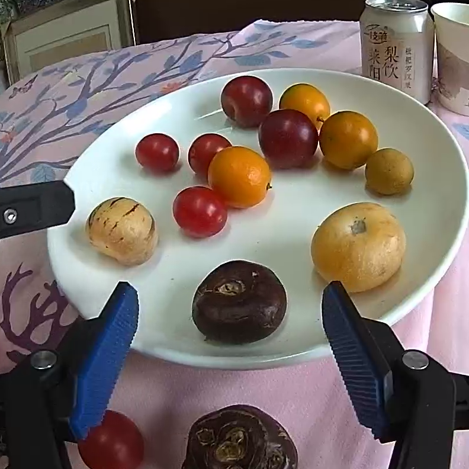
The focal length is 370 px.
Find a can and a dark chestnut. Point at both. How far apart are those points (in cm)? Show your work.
Can: at (396, 47), depth ≈ 24.4 cm
Dark chestnut: at (238, 302), depth ≈ 14.7 cm
Offset in the image plane ≈ 20.1 cm
Depth offset = 24.4 − 14.7 = 9.7 cm
Total distance = √(offset in the image plane² + depth offset²) = √(20.1² + 9.7²) = 22.3 cm
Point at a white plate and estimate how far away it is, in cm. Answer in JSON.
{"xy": [454, 172], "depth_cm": 17.3}
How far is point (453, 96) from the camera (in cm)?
25.4
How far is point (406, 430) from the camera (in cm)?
5.3
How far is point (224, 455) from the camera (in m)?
0.11
